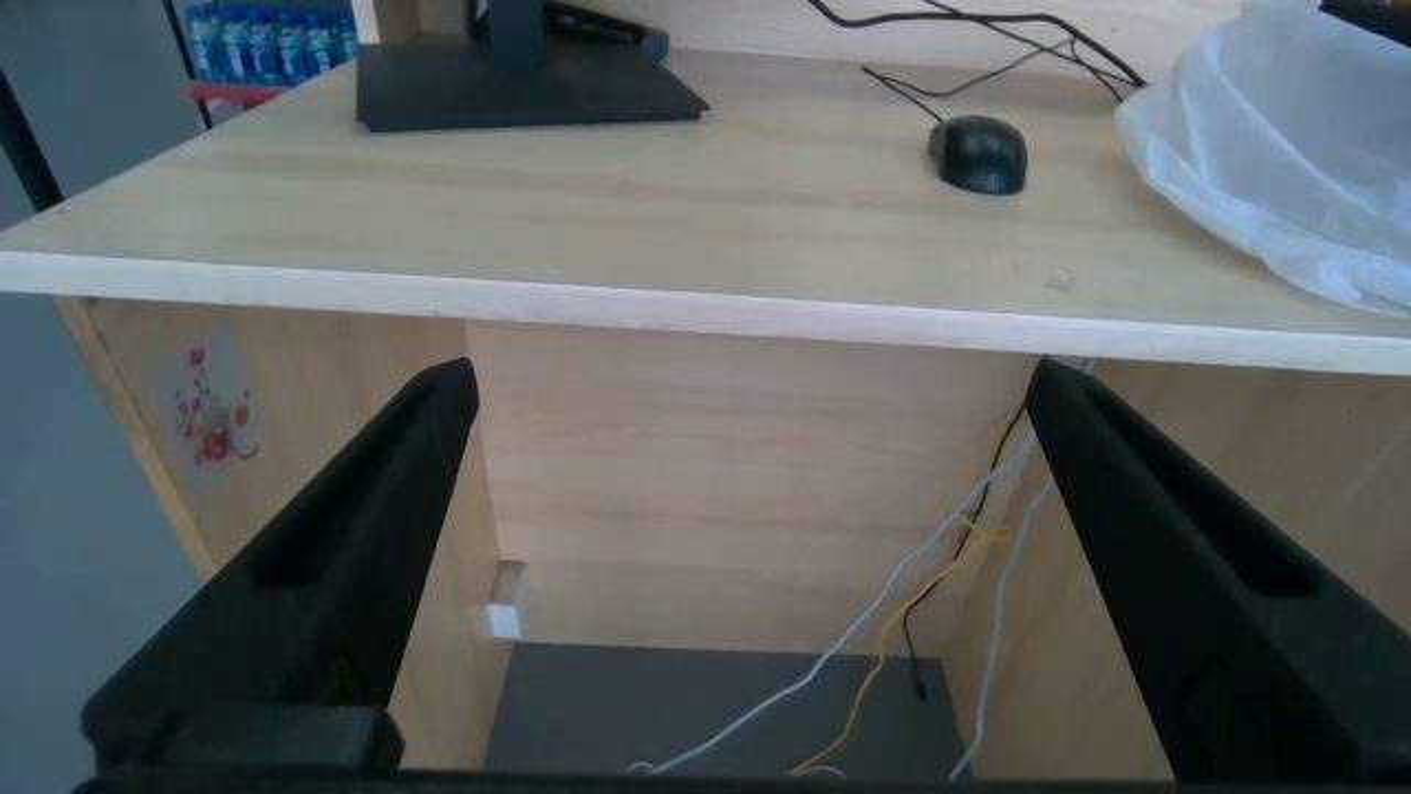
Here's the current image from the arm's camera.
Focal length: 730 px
Grasp planning: width of the computer mouse? I need it in millimeters. Leave out the unit.
55
Is the computer mouse nearer to the camera than the bag, or the other way round?
bag
